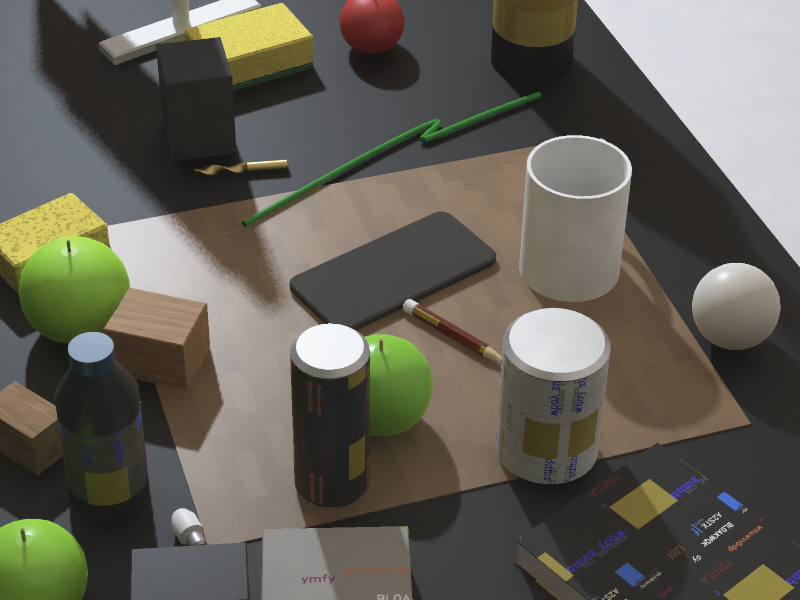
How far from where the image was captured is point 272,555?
122.4cm

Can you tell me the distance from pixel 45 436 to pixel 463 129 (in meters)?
0.518

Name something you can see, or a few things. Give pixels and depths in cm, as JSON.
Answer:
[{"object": "block", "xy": [159, 337], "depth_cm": 136.4}]

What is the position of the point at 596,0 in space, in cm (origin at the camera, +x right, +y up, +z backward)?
(32.6, 49.7, -307.7)

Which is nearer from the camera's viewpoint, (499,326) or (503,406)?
(503,406)

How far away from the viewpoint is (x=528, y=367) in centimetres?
125.4

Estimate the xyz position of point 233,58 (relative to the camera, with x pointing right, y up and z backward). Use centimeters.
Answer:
(-14.9, 21.7, -166.3)

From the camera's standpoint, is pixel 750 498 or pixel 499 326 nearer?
pixel 750 498

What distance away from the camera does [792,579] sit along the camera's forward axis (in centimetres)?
122.9

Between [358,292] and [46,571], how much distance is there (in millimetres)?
387

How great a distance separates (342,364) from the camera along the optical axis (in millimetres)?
1217

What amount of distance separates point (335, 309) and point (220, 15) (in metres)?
0.433

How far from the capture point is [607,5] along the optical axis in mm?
3066

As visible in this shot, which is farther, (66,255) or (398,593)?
(66,255)

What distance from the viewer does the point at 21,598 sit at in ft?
3.854

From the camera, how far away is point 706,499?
1.282m

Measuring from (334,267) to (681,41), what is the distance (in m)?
1.632

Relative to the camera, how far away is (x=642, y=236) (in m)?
1.536
